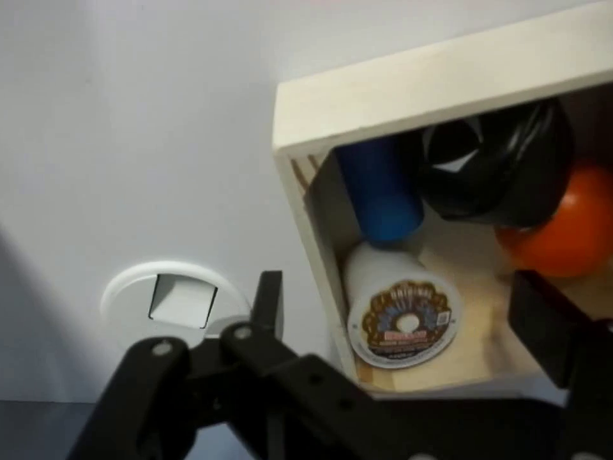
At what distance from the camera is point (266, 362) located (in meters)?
0.102

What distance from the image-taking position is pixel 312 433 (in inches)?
3.33

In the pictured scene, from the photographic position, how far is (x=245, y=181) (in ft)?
0.719

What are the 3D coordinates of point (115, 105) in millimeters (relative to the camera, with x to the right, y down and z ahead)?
(-79, -52, 196)

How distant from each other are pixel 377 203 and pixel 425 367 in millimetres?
84

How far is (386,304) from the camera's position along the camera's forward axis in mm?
198

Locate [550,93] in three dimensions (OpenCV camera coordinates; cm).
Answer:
(6.8, -3.8, 12.9)

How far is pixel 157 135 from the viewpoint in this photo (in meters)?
0.205

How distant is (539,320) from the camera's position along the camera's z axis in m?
0.140

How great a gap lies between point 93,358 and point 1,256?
3.39 inches

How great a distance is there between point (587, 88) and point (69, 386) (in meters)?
0.332

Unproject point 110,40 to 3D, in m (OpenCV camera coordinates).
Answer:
(-0.075, -0.073, 0.181)

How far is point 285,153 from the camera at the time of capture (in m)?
0.136

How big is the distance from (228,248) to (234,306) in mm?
42

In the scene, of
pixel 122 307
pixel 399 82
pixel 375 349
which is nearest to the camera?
pixel 399 82

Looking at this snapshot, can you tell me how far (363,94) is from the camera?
0.157 meters

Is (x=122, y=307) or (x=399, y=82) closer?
(x=399, y=82)

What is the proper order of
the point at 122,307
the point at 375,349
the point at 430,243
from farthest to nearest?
1. the point at 122,307
2. the point at 430,243
3. the point at 375,349

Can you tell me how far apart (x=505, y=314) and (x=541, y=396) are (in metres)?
0.141

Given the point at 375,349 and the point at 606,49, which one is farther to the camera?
the point at 375,349

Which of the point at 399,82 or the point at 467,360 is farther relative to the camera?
the point at 467,360

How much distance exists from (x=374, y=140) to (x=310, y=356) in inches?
3.97

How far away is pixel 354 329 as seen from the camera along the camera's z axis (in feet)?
0.667
